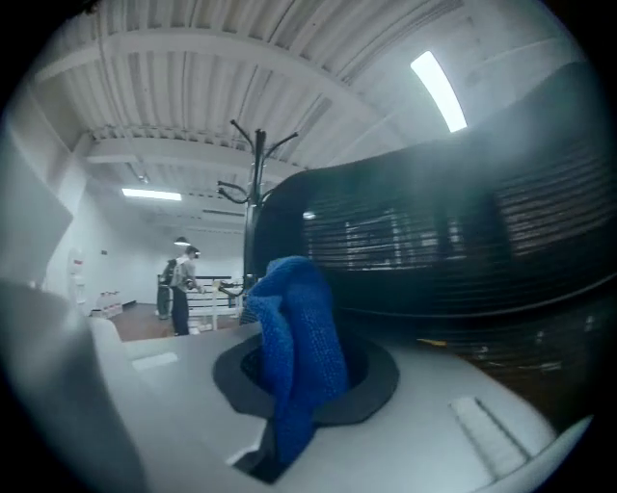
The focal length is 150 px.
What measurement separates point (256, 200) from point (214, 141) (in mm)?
2150

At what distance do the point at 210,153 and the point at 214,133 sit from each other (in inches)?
11.97

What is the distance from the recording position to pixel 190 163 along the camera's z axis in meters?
1.590

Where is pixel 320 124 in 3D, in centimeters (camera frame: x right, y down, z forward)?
(14.2, -158.9, 161.8)

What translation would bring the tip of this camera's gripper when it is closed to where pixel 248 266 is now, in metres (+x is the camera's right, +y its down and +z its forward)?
(-0.197, 0.022, 0.350)

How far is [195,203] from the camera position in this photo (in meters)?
3.061

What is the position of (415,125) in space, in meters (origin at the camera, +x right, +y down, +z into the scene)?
(1.377, -1.550, 1.336)

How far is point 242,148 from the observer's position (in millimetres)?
1906

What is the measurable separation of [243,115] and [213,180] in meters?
1.747

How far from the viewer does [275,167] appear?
2249 millimetres

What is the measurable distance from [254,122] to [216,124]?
20.68 inches

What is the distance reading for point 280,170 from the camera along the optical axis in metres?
2.292

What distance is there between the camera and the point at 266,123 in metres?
1.542

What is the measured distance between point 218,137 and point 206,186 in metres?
1.543

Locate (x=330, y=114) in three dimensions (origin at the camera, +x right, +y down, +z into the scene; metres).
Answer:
(0.253, -1.619, 1.449)

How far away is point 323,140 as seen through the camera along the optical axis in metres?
1.891

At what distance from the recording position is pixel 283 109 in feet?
4.472

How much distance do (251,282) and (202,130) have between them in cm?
231.9

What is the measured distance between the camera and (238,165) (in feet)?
6.296
